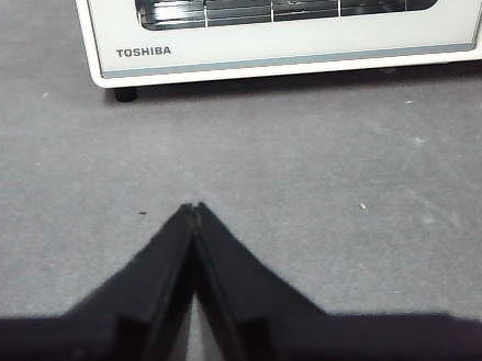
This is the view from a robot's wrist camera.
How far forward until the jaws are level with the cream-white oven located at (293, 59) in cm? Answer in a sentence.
Along where the gripper points, the separation between its tips and the cream-white oven located at (293, 59) is 27.7 centimeters.

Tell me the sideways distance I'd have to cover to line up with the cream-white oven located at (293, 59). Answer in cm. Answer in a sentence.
The side offset from the fingertips to the cream-white oven located at (293, 59) works out to 7.8 centimeters to the right.

